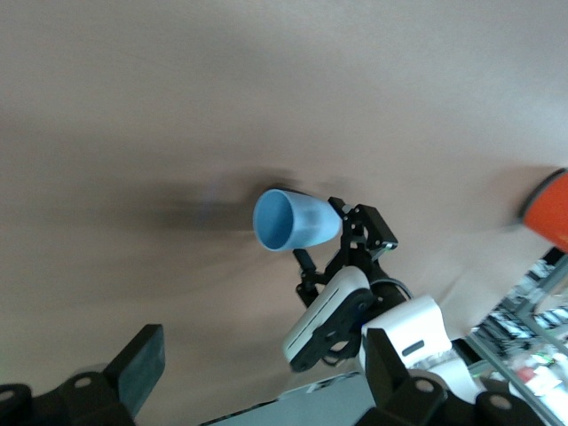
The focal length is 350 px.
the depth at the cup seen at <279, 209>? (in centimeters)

44.5 cm

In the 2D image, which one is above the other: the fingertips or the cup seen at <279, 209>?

the cup seen at <279, 209>

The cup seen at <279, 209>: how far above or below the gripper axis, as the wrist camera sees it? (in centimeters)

4.7 cm up

